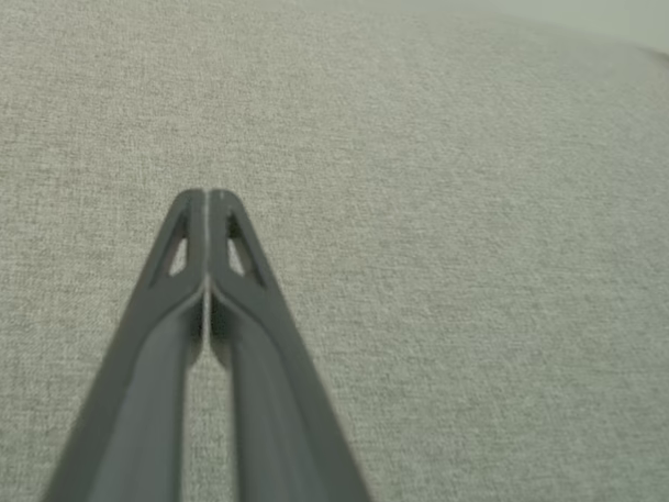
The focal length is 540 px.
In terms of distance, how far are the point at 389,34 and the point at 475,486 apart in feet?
0.94

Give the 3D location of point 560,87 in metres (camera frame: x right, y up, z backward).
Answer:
(0.153, 0.114, -0.403)

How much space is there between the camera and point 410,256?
0.23 m

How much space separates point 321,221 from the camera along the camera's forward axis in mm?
223

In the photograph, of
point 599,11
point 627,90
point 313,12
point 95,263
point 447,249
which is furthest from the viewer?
point 599,11

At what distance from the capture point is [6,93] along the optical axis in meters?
0.20

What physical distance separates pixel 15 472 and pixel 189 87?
18.2 centimetres

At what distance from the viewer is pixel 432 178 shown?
0.879ft

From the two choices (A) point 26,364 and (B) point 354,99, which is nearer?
(A) point 26,364

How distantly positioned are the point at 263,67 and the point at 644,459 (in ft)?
0.75

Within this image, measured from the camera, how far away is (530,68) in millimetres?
409

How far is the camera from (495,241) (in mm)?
256

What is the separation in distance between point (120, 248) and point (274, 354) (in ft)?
0.41

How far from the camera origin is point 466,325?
0.22 meters

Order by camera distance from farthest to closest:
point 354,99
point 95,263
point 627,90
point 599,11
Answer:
point 599,11, point 627,90, point 354,99, point 95,263

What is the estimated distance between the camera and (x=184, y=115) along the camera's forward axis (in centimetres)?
23.2

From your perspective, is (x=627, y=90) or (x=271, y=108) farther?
(x=627, y=90)

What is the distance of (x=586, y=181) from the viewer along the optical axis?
1.046ft

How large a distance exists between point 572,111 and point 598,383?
8.18 inches

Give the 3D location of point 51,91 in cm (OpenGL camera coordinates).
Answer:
(-12.3, 7.0, -21.0)

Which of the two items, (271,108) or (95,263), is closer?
(95,263)

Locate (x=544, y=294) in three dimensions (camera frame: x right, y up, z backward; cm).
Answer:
(8.2, -1.6, -24.7)
